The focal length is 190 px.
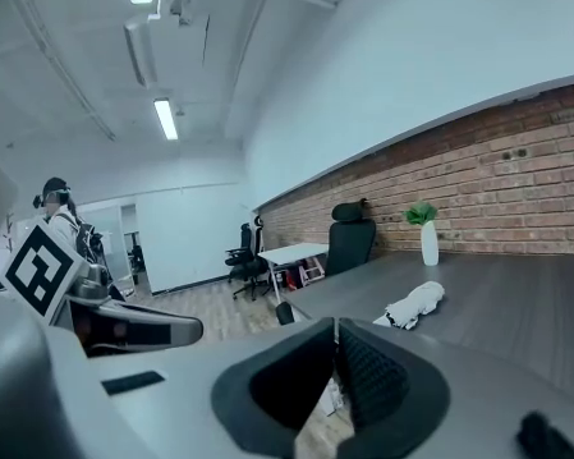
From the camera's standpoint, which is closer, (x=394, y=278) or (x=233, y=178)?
(x=394, y=278)

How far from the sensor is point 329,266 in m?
1.497

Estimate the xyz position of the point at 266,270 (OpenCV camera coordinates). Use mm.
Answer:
(-350, 678, 3259)

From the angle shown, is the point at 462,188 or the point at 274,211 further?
the point at 274,211

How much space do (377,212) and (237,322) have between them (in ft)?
6.581

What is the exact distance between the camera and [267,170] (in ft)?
9.812

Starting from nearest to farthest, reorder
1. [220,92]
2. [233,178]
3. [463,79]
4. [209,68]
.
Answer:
[463,79], [209,68], [220,92], [233,178]

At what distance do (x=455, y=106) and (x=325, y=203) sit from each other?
4.637 feet

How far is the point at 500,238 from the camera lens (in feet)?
1.755

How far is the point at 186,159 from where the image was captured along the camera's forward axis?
4200 mm

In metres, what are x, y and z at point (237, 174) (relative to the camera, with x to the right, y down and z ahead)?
(-1.187, -1.263, 4.514)

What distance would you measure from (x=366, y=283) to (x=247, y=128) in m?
4.193

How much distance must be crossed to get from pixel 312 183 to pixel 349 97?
1017 mm

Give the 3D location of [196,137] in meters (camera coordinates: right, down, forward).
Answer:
(-2.149, -2.051, 4.195)

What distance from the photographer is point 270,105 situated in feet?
8.436

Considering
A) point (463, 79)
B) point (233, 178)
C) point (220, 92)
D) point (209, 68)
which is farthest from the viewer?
point (233, 178)

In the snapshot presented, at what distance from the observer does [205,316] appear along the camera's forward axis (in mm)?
2598

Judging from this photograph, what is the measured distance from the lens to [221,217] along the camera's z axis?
14.511ft

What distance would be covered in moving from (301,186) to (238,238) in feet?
9.123

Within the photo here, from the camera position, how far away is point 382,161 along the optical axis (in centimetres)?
113.6

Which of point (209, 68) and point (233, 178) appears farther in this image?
point (233, 178)

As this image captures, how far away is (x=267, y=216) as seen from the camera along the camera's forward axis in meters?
3.859

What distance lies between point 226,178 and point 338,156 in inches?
141.95
